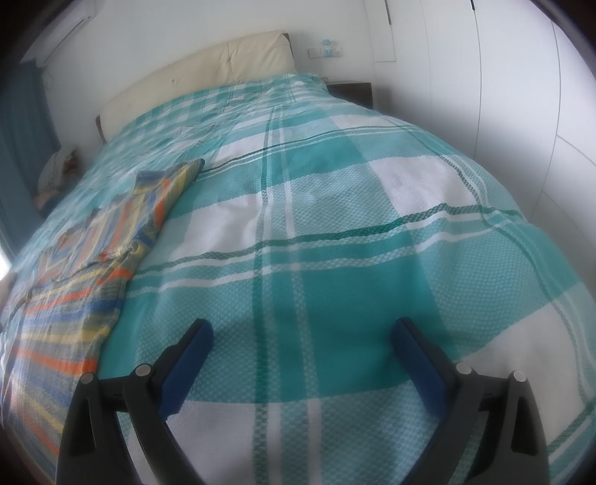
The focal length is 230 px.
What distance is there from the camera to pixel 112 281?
0.460ft

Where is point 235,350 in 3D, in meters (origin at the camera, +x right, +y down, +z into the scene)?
(-0.032, 0.046, 0.103)

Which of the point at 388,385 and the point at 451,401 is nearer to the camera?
the point at 451,401

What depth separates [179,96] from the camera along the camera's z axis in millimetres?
1110

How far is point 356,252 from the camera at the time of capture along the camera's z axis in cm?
13.4

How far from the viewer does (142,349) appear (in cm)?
10.7

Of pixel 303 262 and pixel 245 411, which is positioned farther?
pixel 303 262

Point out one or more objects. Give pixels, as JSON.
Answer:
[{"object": "sweater", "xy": [93, 261]}]

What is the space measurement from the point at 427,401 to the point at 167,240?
0.215m

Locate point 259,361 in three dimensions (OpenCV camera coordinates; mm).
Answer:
(-19, 48, 97)

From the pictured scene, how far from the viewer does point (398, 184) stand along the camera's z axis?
0.167 meters

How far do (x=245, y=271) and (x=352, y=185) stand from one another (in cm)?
10.9

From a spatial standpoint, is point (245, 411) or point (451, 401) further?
point (245, 411)

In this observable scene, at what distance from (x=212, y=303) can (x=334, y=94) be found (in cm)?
147.3

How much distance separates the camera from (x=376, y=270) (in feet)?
0.401

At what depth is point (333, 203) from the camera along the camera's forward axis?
0.168 m

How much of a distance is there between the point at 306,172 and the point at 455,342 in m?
0.183

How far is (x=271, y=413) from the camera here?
0.262 ft
